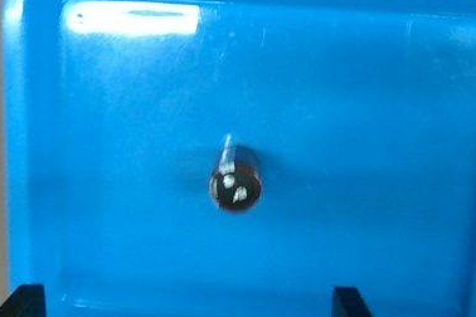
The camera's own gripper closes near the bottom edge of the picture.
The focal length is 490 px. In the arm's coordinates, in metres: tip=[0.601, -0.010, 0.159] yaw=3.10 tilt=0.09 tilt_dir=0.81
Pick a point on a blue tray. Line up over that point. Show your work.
Blue tray: pixel (40, 139)
Spot straight below the gripper: (212, 208)
Error right in the image ≈ -0.111 m
Error up in the image ≈ 0.036 m
Image right, in the arm's axes = (cos(yaw), sin(yaw)) = (cos(3.10), sin(3.10)) = (-0.999, 0.042)
Image up, in the arm's axes = (-sin(yaw), cos(yaw)) = (-0.042, -0.999)
Move = error right · image right + error up · image up = -0.111 · (-0.999, 0.042) + 0.036 · (-0.042, -0.999) = (0.109, -0.041) m
Goal = tip + move = (0.601, -0.010) + (0.109, -0.041) = (0.710, -0.051) m
Distance to move = √(0.109² + (-0.041)²) = 0.116 m
Already lined up (within 0.02 m)? 0.116 ≥ 0.02, so no
